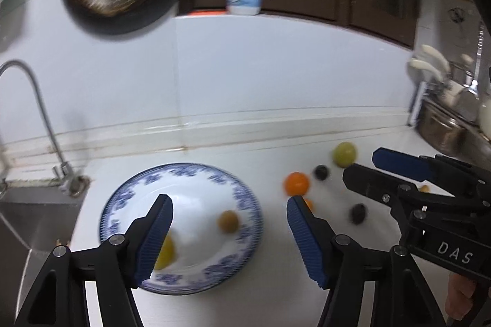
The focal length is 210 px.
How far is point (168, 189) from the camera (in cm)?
32.4
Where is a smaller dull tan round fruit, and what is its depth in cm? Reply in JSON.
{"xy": [228, 221], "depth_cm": 27.0}
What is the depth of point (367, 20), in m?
0.42
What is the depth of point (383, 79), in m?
0.46
